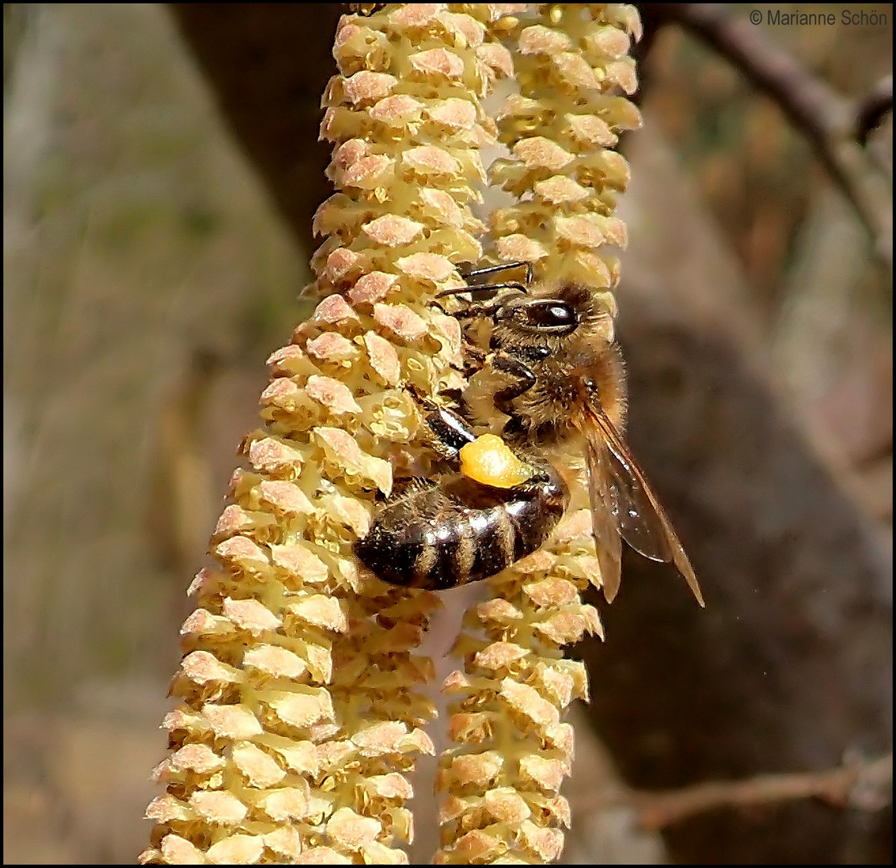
(1) Determine the distance from the yellow pollen basket at (493, 463) to the bee at (538, 427). In cm, please.
Solution: I get 0.4 cm.
(2) What's the distance to the surface at (542, 133) from the camera position, in cm?
Solution: Looks like 5.9 cm.
(3) What's the range from the camera to the bee at (538, 427), in cm?
Solution: I'd say 7.0 cm.
(4) the camera and the surface at (401, 108) more than 3 cm apart?
Solution: yes
